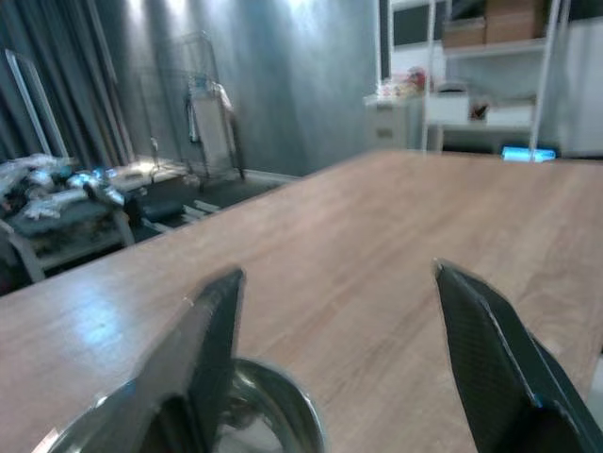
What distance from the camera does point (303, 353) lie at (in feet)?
1.228

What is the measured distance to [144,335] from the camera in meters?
0.428

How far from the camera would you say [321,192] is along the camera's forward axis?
2.800 ft

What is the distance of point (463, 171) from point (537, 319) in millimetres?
579

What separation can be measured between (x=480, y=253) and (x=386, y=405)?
0.301m

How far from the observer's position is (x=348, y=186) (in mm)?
880

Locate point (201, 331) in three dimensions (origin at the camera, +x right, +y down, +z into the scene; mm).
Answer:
(-21, 21, 76)

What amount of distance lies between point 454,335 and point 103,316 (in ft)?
1.588

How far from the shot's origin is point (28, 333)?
45.5 cm

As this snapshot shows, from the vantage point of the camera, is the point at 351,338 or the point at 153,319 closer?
the point at 351,338

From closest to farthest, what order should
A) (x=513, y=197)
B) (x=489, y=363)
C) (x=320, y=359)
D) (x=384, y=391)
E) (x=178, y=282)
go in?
(x=489, y=363) < (x=384, y=391) < (x=320, y=359) < (x=178, y=282) < (x=513, y=197)

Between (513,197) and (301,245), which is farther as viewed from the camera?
(513,197)

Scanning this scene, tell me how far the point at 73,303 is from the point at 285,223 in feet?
1.158

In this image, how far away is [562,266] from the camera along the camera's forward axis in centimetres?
47.8

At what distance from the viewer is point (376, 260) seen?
535 millimetres

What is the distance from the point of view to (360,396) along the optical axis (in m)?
0.318

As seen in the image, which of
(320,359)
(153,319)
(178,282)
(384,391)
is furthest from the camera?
(178,282)

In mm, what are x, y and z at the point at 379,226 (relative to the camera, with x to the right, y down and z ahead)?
(126, 0, 650)

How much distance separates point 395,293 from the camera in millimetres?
457

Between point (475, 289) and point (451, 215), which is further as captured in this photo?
point (451, 215)

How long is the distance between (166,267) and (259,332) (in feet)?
0.793

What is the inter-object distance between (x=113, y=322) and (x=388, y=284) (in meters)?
0.337

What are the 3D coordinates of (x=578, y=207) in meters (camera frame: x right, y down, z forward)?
(0.466, -0.032, 0.648)
